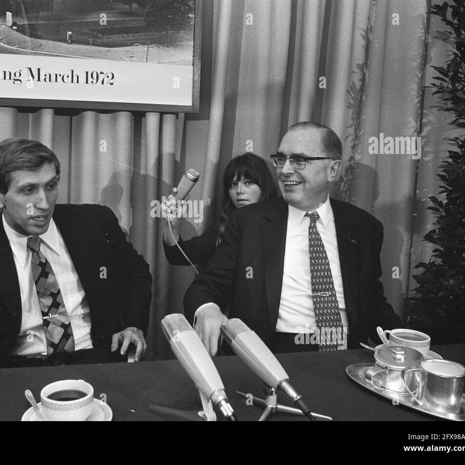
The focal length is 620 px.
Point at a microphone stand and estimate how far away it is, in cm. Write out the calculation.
Location: (276, 406)
Opposite edges: (236, 392), (332, 418)
Apparent span = √((332 − 236)² + (418 − 392)²) = 99 px
Actual span ≈ 16.7 cm
Depth = focal length × actual span / apparent span = 620 × 16.7 / 99 = 104.6 cm
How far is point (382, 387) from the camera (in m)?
1.109
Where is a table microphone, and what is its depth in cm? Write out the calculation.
Location: (197, 362)
Opposite edges: (168, 315), (231, 420)
Apparent span = √((231 − 168)² + (420 − 315)²) = 122 px
Actual span ≈ 19.6 cm
Depth = focal length × actual span / apparent span = 620 × 19.6 / 122 = 99.6 cm
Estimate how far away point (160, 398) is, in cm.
108.0
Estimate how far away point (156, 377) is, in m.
1.145
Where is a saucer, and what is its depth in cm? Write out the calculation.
Location: (93, 416)
Opposite edges: (23, 416), (112, 411)
Apparent span = √((112 − 23)² + (416 − 411)²) = 89 px
Actual span ≈ 14.5 cm
Depth = focal length × actual span / apparent span = 620 × 14.5 / 89 = 101.0 cm
